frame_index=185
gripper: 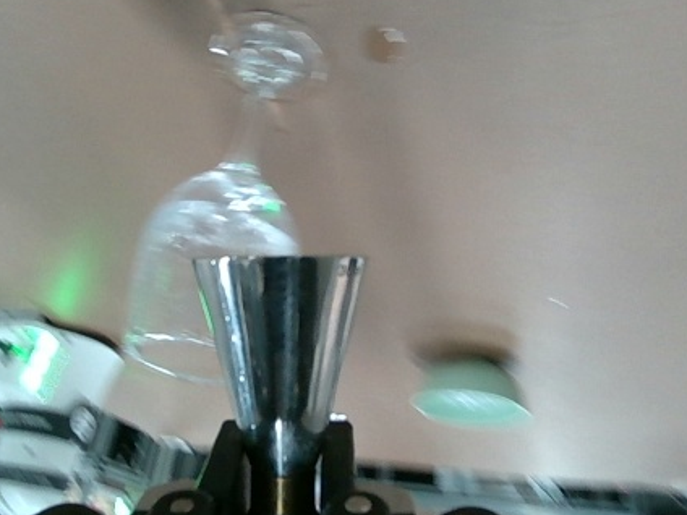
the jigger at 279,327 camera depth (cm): 13.3
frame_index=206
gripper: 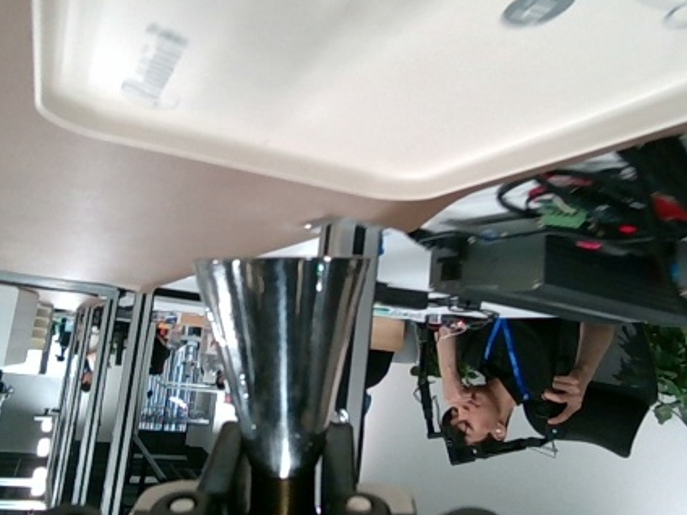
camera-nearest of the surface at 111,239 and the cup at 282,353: cup at 282,353
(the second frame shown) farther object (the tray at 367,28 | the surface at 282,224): surface at 282,224
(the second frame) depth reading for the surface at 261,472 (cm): 13.4
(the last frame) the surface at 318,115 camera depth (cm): 30.0
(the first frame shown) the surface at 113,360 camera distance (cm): 91.6
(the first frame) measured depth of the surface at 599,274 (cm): 56.3
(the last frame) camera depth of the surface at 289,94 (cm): 27.9
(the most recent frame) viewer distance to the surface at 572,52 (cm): 21.7
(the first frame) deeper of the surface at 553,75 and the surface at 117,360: surface at 117,360
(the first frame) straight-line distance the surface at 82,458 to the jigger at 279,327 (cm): 84.0
